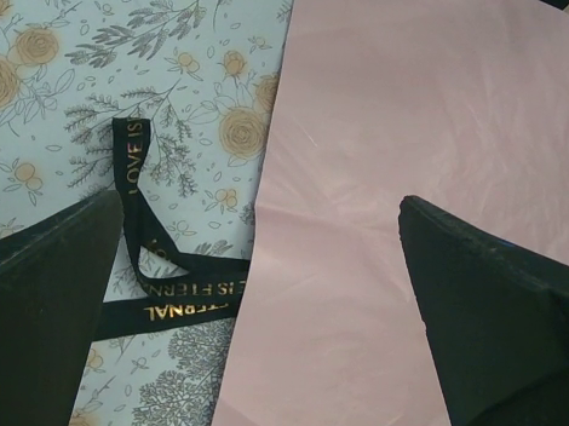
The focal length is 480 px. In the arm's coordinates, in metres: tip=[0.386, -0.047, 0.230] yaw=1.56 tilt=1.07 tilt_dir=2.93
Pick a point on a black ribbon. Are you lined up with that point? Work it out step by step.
Black ribbon: pixel (206, 293)
Where the gripper would land if it went straight down: (164, 213)
Gap right in the picture ≈ 0.028 m
Gap up in the picture ≈ -0.054 m
Picture right, in the arm's axes = (cos(yaw), sin(yaw)) = (cos(1.56), sin(1.56)) = (0.011, 1.000)
Picture up, in the arm's axes = (-sin(yaw), cos(yaw)) = (-1.000, 0.011)
Move = gap right * picture right + gap up * picture up = 0.028 * (0.011, 1.000) + (-0.054) * (-1.000, 0.011) = (0.054, 0.027) m
Target = tip + move = (0.386, -0.047) + (0.054, 0.027) = (0.440, -0.020) m
Distance to move = sqrt(0.054^2 + 0.027^2) = 0.060 m
Lined up (within 0.02 m)? 0.060 >= 0.02, so no
